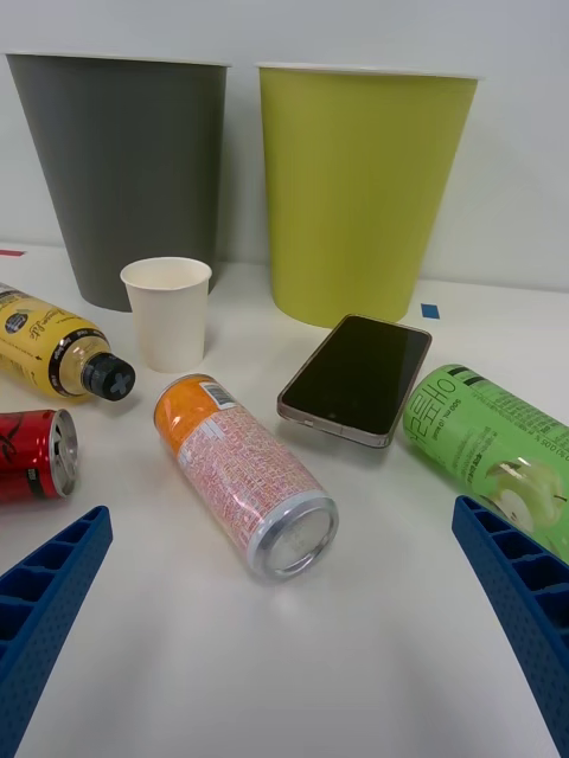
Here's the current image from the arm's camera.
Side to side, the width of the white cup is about 59 mm.
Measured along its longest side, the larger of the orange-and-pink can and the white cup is the orange-and-pink can.
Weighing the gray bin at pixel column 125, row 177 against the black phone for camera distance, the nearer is the black phone.
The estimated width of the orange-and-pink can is 53 mm.
